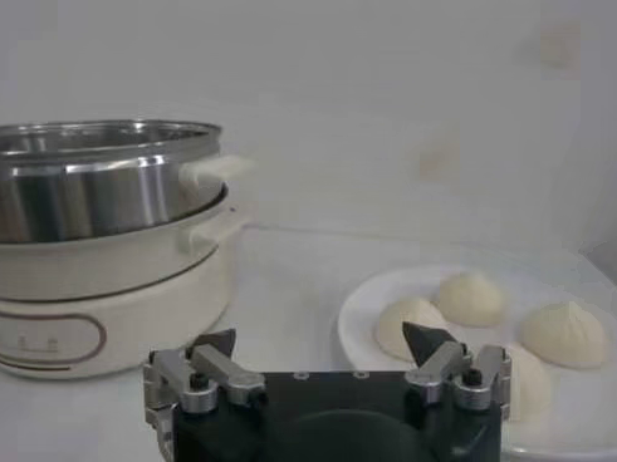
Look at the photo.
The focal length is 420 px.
The spot at 461,73 sits 62.1 cm from the camera.
The spot at 349,190 sits 73.0 cm from the camera.
The spot at 525,106 sits 62.2 cm from the camera.
The spot at 528,280 sits 58.6 cm from the camera.
